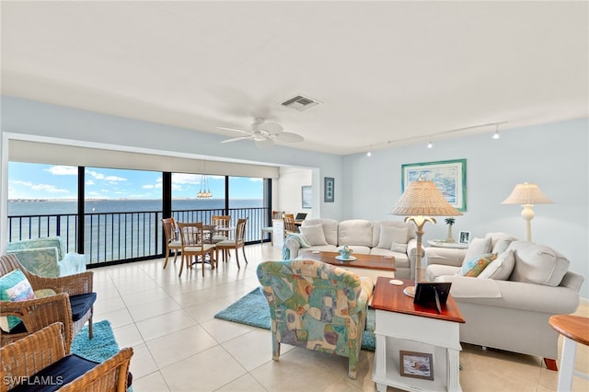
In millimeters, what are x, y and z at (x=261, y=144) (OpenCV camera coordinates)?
(-428, -681, 3344)

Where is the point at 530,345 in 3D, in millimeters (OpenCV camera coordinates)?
(1897, 1202, 2051)

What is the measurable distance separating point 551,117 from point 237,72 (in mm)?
4120

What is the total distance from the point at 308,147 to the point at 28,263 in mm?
4528

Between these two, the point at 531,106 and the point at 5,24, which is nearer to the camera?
the point at 5,24

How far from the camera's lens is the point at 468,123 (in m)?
3.66

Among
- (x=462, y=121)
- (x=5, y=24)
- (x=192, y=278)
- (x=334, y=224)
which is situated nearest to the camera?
(x=5, y=24)

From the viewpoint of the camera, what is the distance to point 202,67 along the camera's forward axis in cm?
211

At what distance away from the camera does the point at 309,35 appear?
1672 mm

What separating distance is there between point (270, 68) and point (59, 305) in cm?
241

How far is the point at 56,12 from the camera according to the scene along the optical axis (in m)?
1.46

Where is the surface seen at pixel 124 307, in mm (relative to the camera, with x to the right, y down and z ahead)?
(-2064, 1359, 3102)

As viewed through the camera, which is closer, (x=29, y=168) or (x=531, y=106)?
(x=531, y=106)

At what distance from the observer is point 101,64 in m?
2.05

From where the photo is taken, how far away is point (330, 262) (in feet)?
10.9

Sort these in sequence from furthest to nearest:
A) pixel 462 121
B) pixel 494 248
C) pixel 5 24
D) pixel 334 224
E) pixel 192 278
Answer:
pixel 334 224
pixel 192 278
pixel 462 121
pixel 494 248
pixel 5 24

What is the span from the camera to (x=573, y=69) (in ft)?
6.96

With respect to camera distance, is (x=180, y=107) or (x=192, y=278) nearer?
(x=180, y=107)

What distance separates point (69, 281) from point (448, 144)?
225 inches

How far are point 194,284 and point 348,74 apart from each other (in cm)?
359

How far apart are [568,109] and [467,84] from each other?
1884 millimetres

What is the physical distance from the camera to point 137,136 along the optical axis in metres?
3.54

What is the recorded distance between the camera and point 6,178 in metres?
2.72
